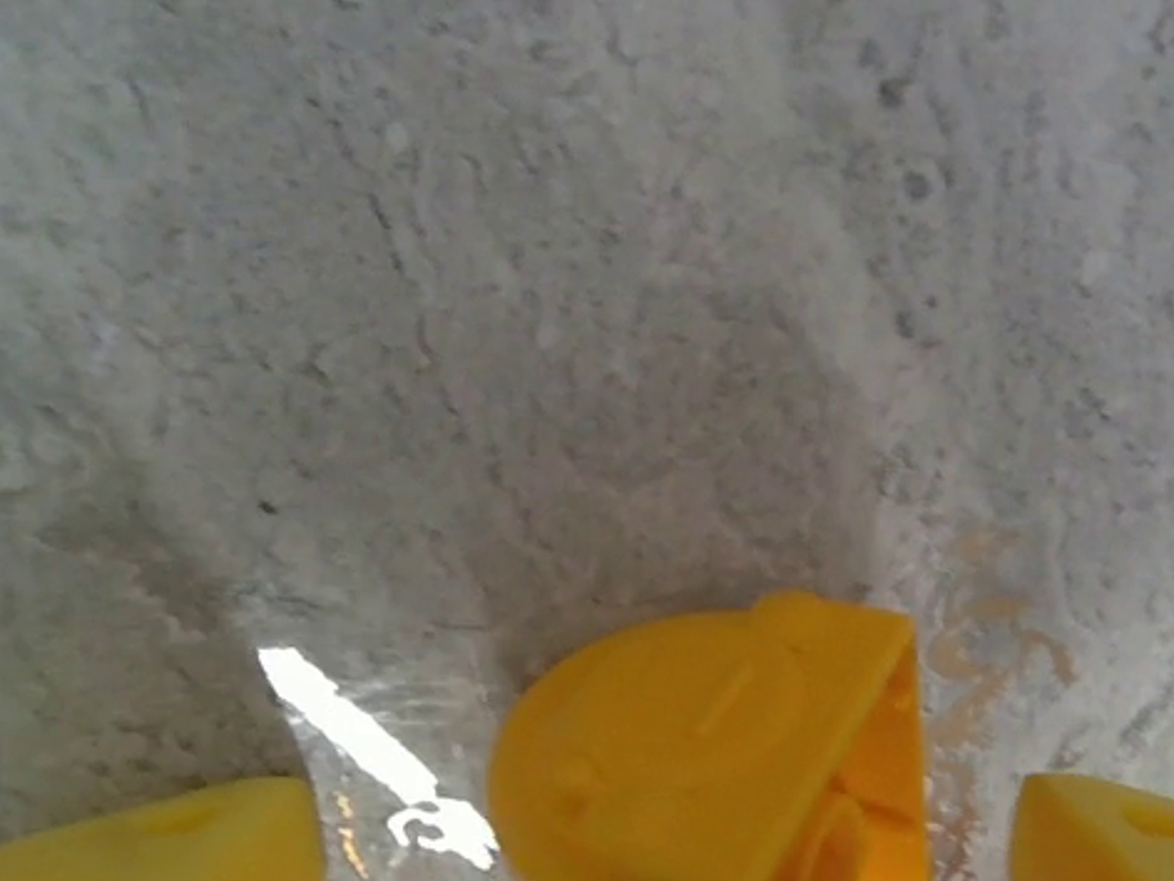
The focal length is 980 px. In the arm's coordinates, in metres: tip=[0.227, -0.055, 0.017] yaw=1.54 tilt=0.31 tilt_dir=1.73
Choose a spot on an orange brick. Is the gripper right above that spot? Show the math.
Orange brick: at (712, 782)
Where the gripper would land: (662, 826)
Offset right in the image ≈ -0.002 m
Offset up in the image ≈ 0.020 m
Image right, in the arm's axes = (cos(yaw), sin(yaw)) = (cos(1.54), sin(1.54)) = (0.031, 1.000)
Image up, in the arm's axes = (-sin(yaw), cos(yaw)) = (-1.000, 0.031)
Move = offset right × image right + offset up × image up = -0.002 × (0.031, 1.000) + 0.020 × (-1.000, 0.031) = (-0.020, -0.001) m
New position = tip + move = (0.227, -0.055) + (-0.020, -0.001) = (0.207, -0.056) m
Distance to move = √((-0.020)² + (-0.001)²) = 0.02002 m
Lined up (within 0.02 m)? 0.02002 ≥ 0.02, so no
